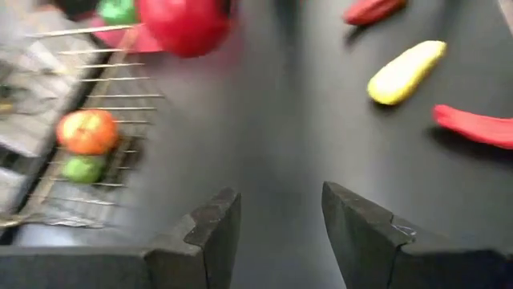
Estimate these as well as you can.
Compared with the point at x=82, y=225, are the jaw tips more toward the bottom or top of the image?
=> Top
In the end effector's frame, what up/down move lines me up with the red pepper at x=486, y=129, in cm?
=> Down: 2.0 cm
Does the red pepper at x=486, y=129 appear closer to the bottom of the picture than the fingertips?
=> No
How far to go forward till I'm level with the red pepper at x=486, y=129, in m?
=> 0.166 m
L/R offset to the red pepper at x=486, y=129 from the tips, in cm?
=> Right: 23.1 cm
